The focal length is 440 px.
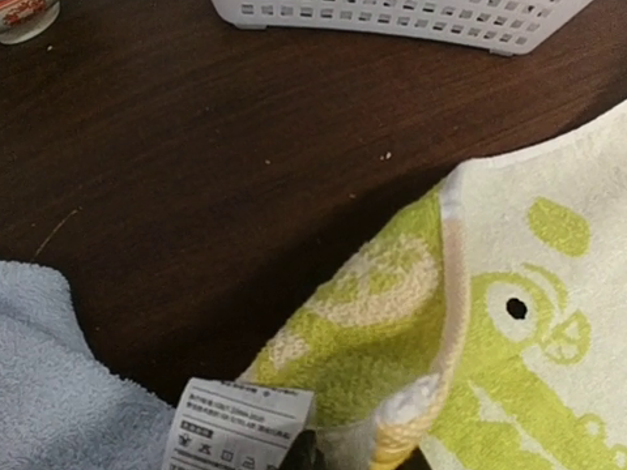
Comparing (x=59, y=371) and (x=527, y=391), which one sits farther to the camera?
(x=527, y=391)

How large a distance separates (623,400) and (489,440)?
7.1 cm

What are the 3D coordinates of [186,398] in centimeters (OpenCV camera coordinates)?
(-3.0, 3.8, 9.5)

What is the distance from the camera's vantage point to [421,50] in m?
0.234

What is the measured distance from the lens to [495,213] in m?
0.180

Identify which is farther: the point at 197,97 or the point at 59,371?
the point at 197,97

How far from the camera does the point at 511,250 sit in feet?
0.567

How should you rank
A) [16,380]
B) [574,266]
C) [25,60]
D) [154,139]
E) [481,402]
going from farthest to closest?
[25,60], [154,139], [574,266], [481,402], [16,380]

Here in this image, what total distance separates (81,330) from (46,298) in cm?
1.9

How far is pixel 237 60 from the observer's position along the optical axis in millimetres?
219

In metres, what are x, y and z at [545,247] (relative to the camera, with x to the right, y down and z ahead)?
(0.102, 0.006, 0.175)

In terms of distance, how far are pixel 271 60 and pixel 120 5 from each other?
4.61 inches

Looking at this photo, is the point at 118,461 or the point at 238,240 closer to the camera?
the point at 118,461

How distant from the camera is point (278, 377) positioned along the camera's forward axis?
12.5cm

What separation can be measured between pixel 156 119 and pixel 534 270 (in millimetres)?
186

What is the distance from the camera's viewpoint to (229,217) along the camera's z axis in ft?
0.583

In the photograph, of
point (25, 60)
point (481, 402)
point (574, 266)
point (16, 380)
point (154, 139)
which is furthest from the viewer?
point (25, 60)

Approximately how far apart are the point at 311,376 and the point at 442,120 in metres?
0.146

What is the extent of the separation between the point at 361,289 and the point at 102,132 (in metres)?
0.145

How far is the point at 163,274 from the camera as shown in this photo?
0.165 metres

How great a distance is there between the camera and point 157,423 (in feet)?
0.413

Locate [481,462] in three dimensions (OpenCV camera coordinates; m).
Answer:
(0.058, 0.081, 0.133)

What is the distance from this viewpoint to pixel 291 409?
9.2 centimetres
